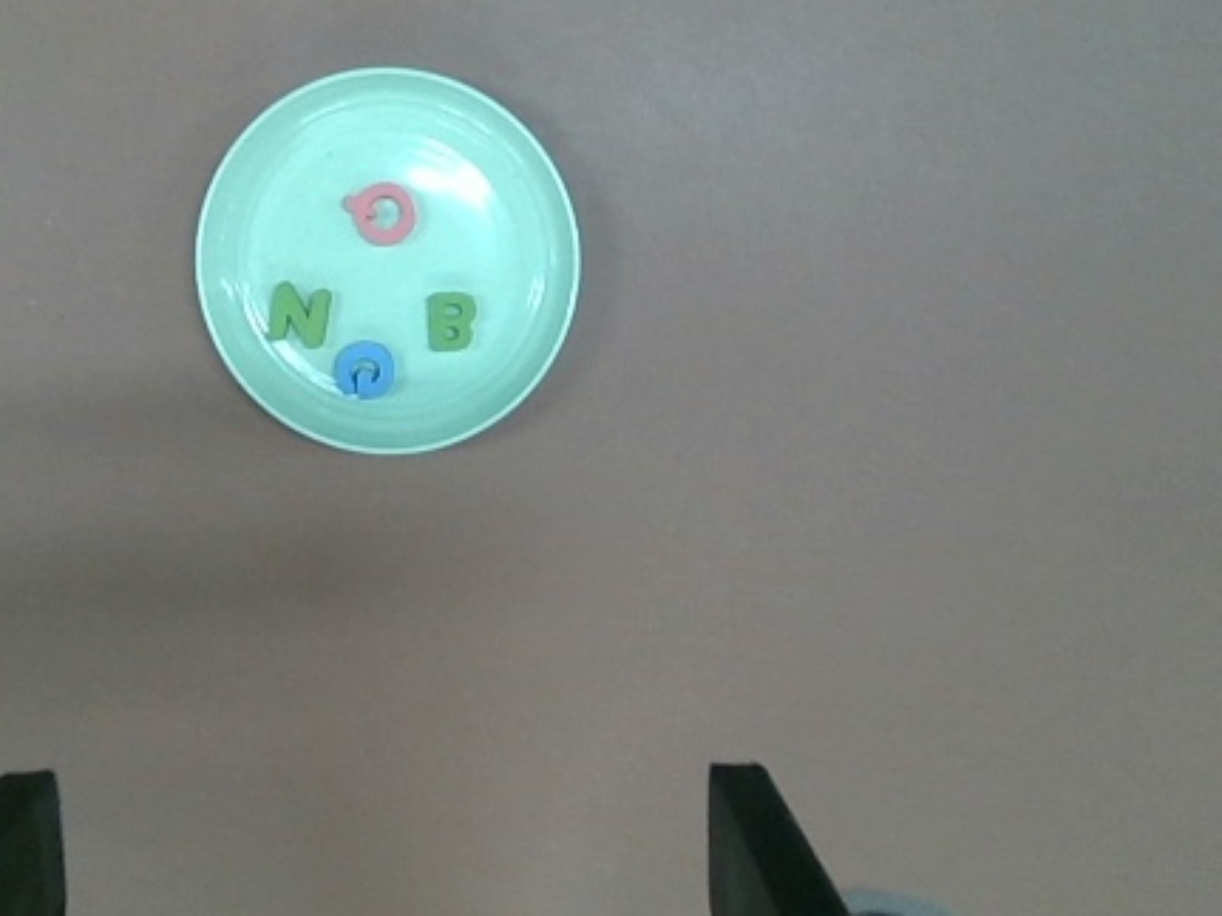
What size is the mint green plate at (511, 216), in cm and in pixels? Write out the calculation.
Physical size ≈ 19.9 cm
Edges: (388, 69), (388, 455)
Apparent size = 455 − 69 = 386 px
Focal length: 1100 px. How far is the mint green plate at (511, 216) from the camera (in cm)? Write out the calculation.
Distance = focal length × physical size ÷ apparent size = 1100 × 19.9 ÷ 386 = 56.7 cm
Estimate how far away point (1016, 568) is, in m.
0.607
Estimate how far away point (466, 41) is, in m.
0.572
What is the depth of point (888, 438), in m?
0.598
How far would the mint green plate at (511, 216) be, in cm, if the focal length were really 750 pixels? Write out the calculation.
Distance = focal length × physical size ÷ apparent size = 750 × 19.9 ÷ 386 = 38.7 cm
